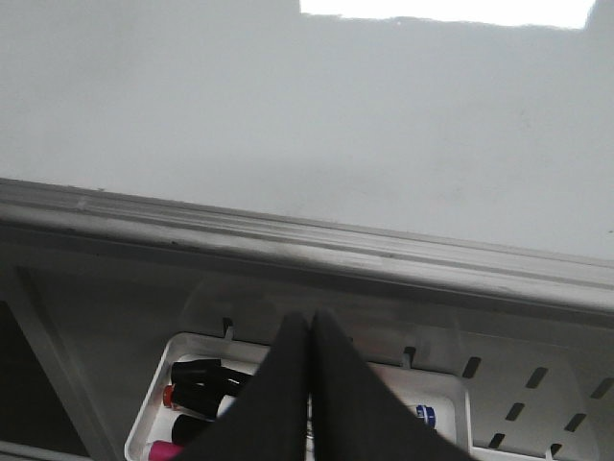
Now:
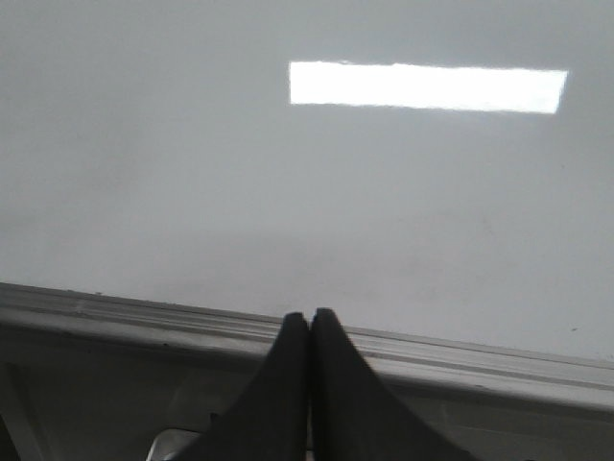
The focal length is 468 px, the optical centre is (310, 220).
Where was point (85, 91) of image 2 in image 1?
out of view
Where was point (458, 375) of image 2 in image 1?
[481, 276]
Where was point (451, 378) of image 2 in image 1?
[474, 280]
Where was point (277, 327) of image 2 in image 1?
[290, 226]
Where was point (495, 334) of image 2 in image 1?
[524, 235]
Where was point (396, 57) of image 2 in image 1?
out of view
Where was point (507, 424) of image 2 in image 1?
[528, 329]
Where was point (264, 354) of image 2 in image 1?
[276, 254]
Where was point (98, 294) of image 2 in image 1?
[100, 190]
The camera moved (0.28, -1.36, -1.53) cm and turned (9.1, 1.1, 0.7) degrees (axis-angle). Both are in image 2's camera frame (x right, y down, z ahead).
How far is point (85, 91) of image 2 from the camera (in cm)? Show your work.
Match in image 1: out of view, so can't triangulate
Estimated depth ≈ 24.2 cm
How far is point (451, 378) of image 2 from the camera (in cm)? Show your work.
Match in image 1: (474, 280)
Lens distortion: small
Without the rotation = (474, 280) rotated by (-9.1, -1.1, -0.7) degrees = (470, 355)
Disparity in y = 355 - 378 = -23 px
Pixels from centre = 355 - 220 = 135 px
Depth = (focal length × move down - pixels from centre × move ahead) / disparity = (468 × (-1.36) - 135 × (-1.53)) / (-23) = (-636.48 - (-206.55)) / (-23) = -429.93 / (-23) = 18.7 cm
